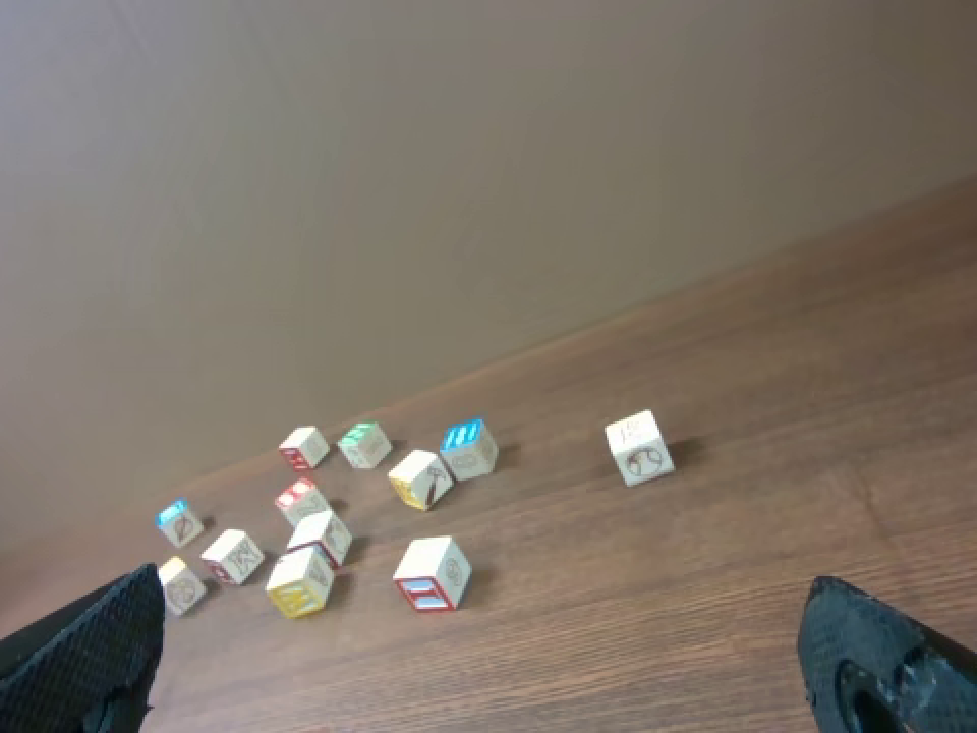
gripper opening for the scattered cubes at (x=430, y=571) = 4.5 centimetres
